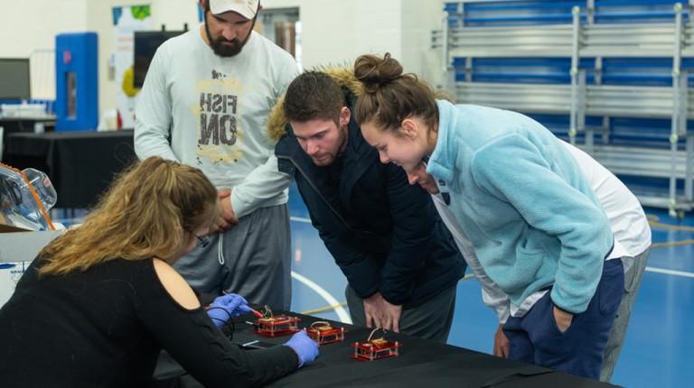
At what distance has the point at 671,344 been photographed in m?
4.25

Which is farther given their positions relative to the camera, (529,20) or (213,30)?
(529,20)

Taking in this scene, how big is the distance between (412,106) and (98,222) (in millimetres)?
723

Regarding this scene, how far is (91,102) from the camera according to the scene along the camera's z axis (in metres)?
12.4

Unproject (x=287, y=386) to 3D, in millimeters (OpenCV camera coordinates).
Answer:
(-123, 402, 1921)

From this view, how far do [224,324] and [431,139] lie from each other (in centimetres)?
70

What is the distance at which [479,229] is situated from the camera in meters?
2.15

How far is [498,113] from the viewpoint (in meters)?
2.05

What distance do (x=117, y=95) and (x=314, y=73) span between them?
32.3ft

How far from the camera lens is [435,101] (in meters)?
2.10

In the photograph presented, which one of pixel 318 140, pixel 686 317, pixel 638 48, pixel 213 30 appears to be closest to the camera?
pixel 318 140

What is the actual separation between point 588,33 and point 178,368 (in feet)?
22.0

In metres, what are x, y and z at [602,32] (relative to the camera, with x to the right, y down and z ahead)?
(2.20, -1.40, 7.96)

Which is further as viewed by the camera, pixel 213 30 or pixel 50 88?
pixel 50 88

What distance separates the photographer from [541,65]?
28.4ft

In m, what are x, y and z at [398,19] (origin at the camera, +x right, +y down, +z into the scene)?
(0.49, -1.69, 8.90)

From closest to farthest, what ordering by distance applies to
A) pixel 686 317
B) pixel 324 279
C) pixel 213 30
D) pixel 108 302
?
pixel 108 302 → pixel 213 30 → pixel 686 317 → pixel 324 279

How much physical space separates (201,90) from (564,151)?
131 centimetres

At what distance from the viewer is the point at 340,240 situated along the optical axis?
2639mm

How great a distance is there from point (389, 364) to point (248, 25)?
1351mm

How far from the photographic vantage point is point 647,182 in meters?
8.24

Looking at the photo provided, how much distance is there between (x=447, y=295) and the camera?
2738mm

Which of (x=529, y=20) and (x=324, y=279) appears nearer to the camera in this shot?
(x=324, y=279)
